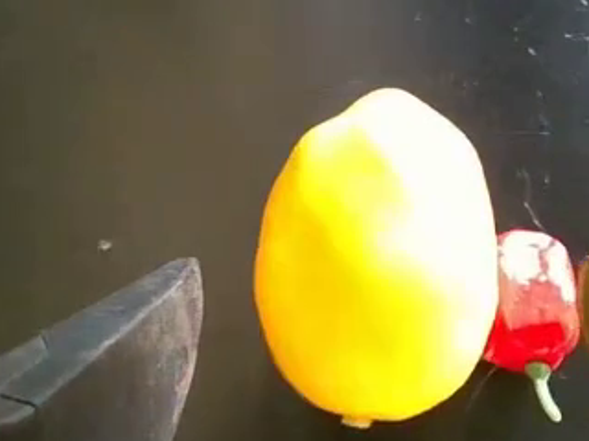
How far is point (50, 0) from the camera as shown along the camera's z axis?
0.21 metres

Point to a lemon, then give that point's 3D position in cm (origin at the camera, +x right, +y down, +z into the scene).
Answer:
(376,258), at (1.7, 0.8, 12.3)

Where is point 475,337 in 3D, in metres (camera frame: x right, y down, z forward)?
(0.041, 0.026, 0.134)

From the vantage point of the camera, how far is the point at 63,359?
7.1 centimetres

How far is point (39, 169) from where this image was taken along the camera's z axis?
19.4cm

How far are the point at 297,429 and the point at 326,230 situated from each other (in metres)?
0.07

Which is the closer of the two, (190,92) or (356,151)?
(356,151)

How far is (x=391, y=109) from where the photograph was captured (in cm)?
14.4

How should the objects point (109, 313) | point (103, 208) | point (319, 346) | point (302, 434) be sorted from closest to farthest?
point (109, 313) → point (319, 346) → point (302, 434) → point (103, 208)

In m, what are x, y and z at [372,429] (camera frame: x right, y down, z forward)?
(0.022, 0.056, 0.165)

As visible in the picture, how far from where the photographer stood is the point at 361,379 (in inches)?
4.96

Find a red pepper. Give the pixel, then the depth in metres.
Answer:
(532, 302), 0.146 metres

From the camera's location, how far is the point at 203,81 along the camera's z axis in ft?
0.65

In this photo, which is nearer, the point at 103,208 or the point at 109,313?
the point at 109,313

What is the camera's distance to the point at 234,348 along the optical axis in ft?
0.57

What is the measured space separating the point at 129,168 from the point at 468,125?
10.8cm

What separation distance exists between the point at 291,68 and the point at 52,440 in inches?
6.04

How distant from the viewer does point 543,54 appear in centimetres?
19.1
